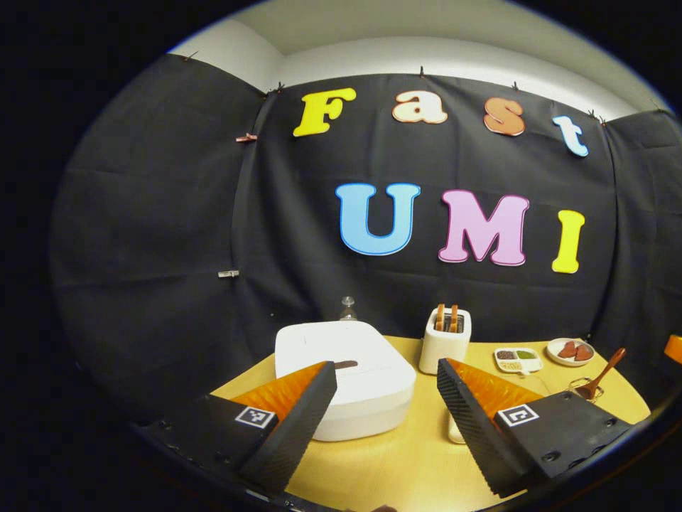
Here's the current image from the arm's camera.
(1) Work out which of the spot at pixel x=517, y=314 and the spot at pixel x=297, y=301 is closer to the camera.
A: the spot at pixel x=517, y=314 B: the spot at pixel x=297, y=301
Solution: A
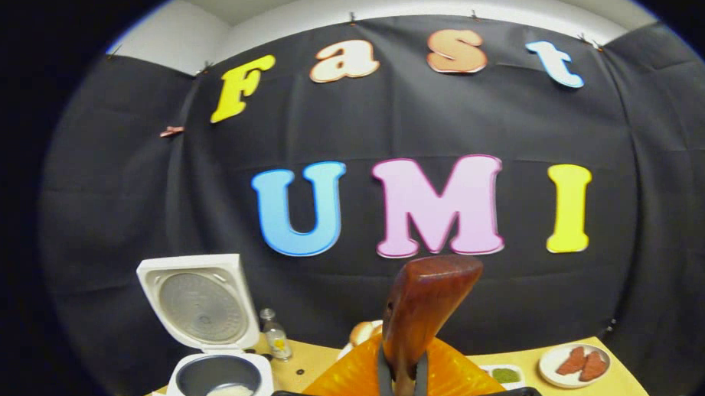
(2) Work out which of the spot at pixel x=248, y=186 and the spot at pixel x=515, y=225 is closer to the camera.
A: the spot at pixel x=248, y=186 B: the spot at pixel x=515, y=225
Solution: B
